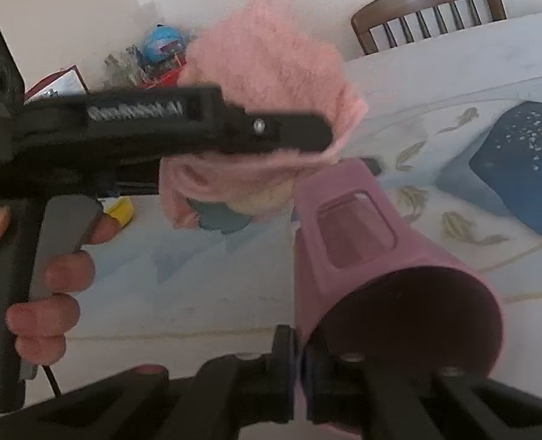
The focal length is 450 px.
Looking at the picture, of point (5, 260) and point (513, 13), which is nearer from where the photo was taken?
point (5, 260)

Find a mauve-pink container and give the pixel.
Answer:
(371, 266)

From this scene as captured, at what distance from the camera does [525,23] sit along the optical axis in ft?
1.758

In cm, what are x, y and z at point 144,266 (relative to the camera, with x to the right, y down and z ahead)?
(-11.7, 4.3, 40.8)

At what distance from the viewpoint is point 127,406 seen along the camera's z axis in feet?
0.236

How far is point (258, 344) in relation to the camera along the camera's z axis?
0.246 meters

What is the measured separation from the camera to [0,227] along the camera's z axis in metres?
0.173

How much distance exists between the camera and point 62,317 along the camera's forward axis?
7.43 inches

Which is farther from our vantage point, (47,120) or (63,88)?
(63,88)

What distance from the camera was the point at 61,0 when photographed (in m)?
1.150

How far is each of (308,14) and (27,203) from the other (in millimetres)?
1336

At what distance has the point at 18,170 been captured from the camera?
16.4 cm

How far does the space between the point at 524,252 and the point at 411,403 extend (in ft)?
0.565

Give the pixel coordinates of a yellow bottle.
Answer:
(122,211)

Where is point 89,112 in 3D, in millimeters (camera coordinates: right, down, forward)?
(-68, -40, 158)

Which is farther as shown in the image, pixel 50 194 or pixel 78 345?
pixel 78 345

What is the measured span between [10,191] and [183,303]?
0.172 m

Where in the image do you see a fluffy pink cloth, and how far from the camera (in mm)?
[267, 71], 210 mm

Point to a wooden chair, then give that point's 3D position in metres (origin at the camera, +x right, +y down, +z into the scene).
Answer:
(428, 3), at (0.444, -0.626, 1.145)

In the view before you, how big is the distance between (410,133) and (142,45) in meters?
1.280

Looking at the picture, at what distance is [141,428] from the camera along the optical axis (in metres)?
0.072
